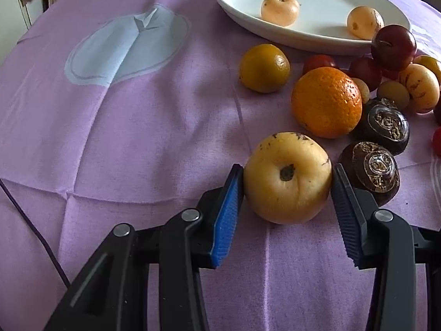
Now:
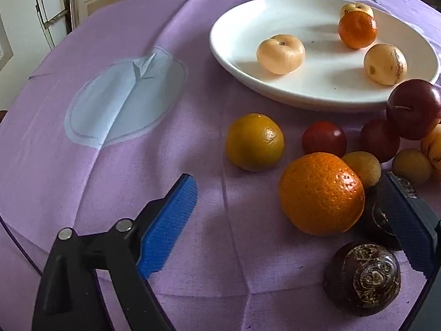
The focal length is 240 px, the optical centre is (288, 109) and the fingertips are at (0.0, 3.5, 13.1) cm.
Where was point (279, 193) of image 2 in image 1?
[289, 105]
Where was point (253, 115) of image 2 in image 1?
[265, 45]
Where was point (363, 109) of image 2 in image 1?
[350, 51]
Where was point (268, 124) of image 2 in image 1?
[278, 52]
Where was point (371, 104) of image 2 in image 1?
[359, 44]
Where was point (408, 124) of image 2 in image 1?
[389, 58]
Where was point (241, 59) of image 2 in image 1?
[242, 12]
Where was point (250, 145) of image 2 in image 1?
[264, 65]
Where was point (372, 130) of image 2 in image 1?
[359, 64]
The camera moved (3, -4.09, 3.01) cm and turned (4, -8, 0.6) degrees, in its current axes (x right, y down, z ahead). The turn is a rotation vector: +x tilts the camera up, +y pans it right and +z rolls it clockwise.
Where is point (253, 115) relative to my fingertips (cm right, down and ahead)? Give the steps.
In image 1: (265, 45)
Lens distortion: small
With the camera's turn undone = (265, 45) rotated by (-4, 8, -0.6) degrees = (298, 63)
Shift in y = 63 - 115 = -52 px
Pixels from centre = 63 - 109 = -46 px
Depth = (focal length · move down - pixels from centre · move ahead) / shift = (240 · (-4.09) - (-46) · 3.01) / (-52) = (-981.6 - (-138.46)) / (-52) = -843.14 / (-52) = 16.2 cm
Right of the camera = (x - centre x) · depth / focal length = (253 - 288) · 16.2 / 240 = -2.4 cm
Down from the camera = (y - centre y) · depth / focal length = (115 - 109) · 16.2 / 240 = 0.4 cm
Offset = (right, down, depth) - fingertips = (-2.4, 0.4, 16.2) - (0.0, 3.5, 13.1) = (-2.4, -3.1, 3.1) cm
Between the fingers? no
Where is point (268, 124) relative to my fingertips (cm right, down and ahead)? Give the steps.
In image 1: (278, 52)
Lens distortion: small
With the camera's turn undone = (278, 52) rotated by (-4, 8, -0.6) degrees = (311, 69)
Shift in y = 69 - 124 = -55 px
Pixels from centre = 69 - 109 = -40 px
Depth = (focal length · move down - pixels from centre · move ahead) / shift = (240 · (-4.09) - (-40) · 3.01) / (-55) = (-981.6 - (-120.4)) / (-55) = -861.2 / (-55) = 15.7 cm
Right of the camera = (x - centre x) · depth / focal length = (268 - 288) · 15.7 / 240 = -1.3 cm
Down from the camera = (y - centre y) · depth / focal length = (124 - 109) · 15.7 / 240 = 1.0 cm
Offset = (right, down, depth) - fingertips = (-1.3, 1.0, 15.7) - (0.0, 3.5, 13.1) = (-1.3, -2.5, 2.6) cm
Between the fingers? no
